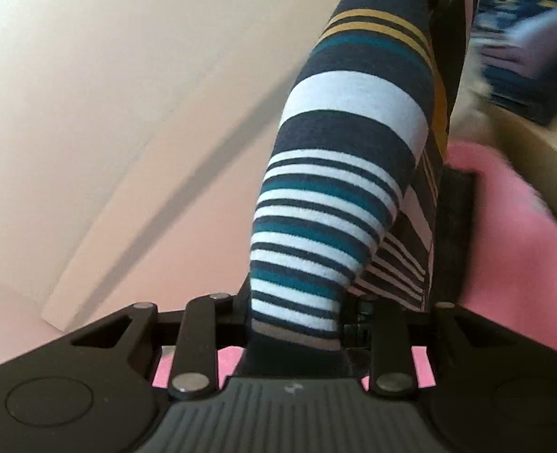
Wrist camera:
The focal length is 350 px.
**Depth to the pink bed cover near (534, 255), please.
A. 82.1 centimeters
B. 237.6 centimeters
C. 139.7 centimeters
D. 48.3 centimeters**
D

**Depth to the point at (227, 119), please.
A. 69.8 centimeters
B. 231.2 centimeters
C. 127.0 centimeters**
A

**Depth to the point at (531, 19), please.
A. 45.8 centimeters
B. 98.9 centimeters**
A

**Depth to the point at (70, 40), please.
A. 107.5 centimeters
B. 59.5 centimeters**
B

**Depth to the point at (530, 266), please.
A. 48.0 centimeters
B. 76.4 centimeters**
A

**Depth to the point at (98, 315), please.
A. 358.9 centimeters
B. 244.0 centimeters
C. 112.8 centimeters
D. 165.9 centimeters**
C

